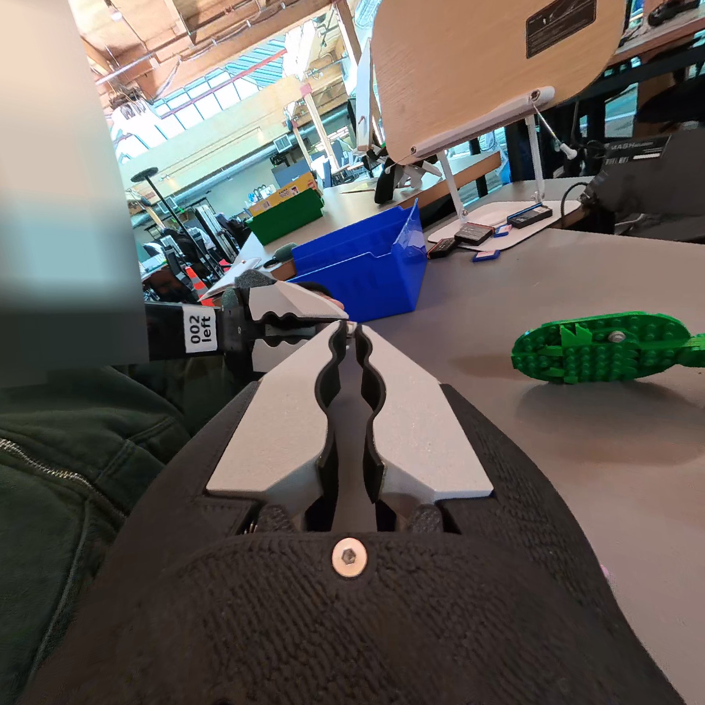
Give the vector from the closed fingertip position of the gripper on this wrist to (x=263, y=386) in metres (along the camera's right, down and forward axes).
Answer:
(-0.028, 0.024, -0.058)

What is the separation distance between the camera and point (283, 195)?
1.078 meters

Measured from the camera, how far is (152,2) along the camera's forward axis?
3.772 metres

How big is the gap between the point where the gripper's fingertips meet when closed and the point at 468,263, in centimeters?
38.1

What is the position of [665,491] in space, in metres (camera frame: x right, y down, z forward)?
(0.167, 0.074, 0.157)

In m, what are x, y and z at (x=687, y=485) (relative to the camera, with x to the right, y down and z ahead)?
(0.176, 0.070, 0.156)

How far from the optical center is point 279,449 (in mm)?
74

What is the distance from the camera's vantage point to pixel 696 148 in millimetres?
351

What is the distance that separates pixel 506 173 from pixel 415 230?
9.045 feet

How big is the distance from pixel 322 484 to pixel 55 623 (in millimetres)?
164

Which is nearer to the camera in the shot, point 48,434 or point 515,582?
point 515,582

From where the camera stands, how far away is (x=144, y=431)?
0.914 feet

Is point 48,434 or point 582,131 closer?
point 48,434

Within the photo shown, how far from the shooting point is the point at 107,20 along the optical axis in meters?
3.680

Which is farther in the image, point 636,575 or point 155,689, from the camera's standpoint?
point 636,575

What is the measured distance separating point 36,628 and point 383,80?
74.3 centimetres

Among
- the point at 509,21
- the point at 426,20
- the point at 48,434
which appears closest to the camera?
the point at 48,434

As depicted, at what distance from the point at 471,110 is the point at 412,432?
1.819 feet

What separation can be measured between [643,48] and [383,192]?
141.5 centimetres

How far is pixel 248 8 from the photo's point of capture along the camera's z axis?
444.2 cm

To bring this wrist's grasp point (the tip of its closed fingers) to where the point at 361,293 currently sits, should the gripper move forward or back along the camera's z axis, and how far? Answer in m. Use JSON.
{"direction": "forward", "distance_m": 0.263}

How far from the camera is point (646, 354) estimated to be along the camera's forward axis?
0.607ft

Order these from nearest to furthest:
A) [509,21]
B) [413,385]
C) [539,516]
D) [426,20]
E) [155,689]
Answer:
[155,689]
[539,516]
[413,385]
[509,21]
[426,20]

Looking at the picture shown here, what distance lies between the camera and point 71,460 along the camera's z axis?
197mm

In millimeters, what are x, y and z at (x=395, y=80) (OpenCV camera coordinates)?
(73, -467, 508)

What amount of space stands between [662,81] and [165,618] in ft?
9.313

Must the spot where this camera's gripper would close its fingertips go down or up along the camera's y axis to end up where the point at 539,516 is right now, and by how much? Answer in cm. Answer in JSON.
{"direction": "down", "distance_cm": 4.7}
